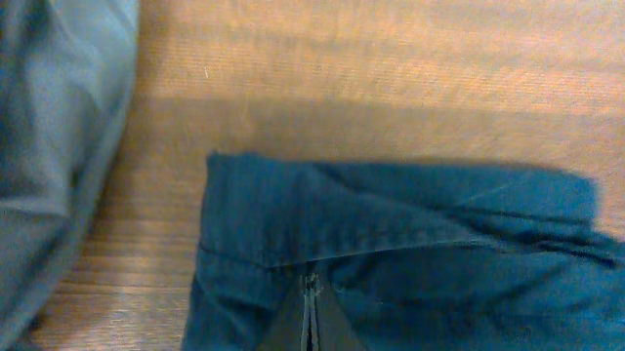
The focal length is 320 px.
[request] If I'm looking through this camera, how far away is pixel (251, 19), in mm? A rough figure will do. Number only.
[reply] 199
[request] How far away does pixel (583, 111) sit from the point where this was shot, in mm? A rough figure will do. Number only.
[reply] 218
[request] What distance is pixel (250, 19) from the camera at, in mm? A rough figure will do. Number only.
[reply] 199
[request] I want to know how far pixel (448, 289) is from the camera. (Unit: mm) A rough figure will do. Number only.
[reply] 176
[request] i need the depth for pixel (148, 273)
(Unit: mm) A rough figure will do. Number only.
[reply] 159
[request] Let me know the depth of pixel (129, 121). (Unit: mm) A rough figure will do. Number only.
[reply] 175
